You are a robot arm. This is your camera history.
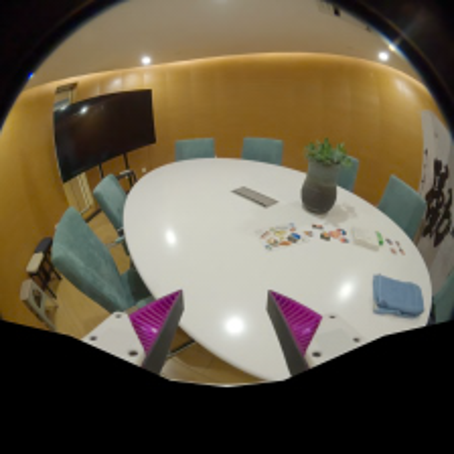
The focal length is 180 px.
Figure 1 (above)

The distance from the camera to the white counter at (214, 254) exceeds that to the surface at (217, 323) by 23 cm.
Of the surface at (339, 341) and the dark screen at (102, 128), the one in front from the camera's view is the surface at (339, 341).
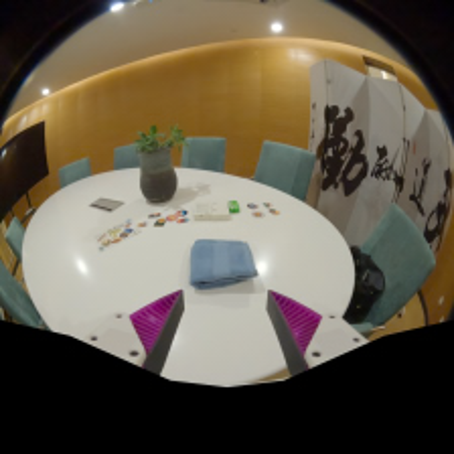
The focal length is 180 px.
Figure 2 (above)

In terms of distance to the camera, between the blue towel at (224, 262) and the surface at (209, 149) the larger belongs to the surface at (209, 149).
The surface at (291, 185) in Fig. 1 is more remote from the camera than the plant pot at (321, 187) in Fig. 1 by 44 cm.
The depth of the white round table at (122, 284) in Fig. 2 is 45 cm.
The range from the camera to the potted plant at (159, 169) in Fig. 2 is 78 cm.
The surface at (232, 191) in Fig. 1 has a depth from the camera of 115 cm.
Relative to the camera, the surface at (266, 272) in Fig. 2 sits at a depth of 51 cm.
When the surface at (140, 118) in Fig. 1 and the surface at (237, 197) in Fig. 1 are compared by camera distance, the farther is the surface at (140, 118) in Fig. 1.
